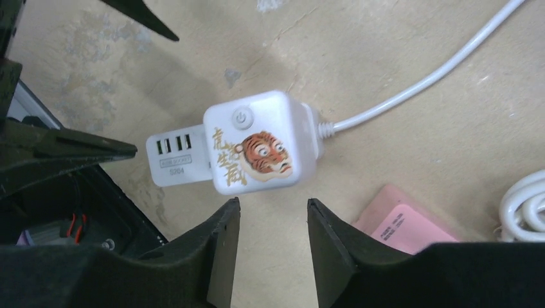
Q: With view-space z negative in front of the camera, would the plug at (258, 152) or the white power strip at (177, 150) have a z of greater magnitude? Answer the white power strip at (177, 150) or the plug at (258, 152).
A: The white power strip.
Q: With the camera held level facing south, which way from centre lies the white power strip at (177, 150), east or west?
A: East.
